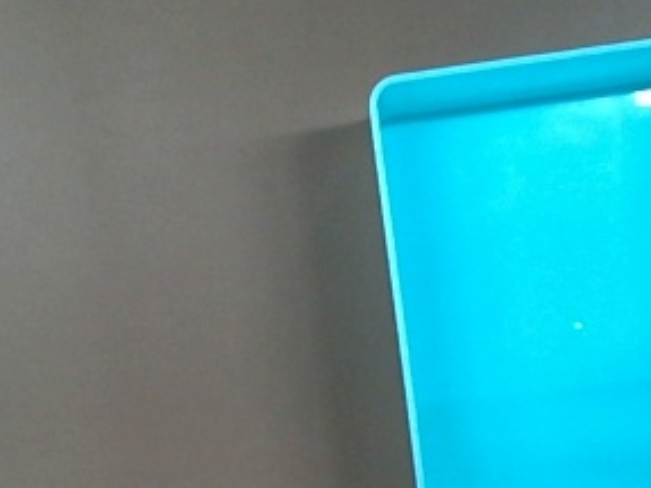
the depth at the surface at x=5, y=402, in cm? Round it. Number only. 56
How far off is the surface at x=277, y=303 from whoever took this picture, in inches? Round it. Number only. 22
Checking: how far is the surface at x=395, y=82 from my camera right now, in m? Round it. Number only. 0.46
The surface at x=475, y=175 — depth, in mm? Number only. 562
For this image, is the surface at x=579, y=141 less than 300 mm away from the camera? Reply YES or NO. NO
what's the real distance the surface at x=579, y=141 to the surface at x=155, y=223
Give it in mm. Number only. 272
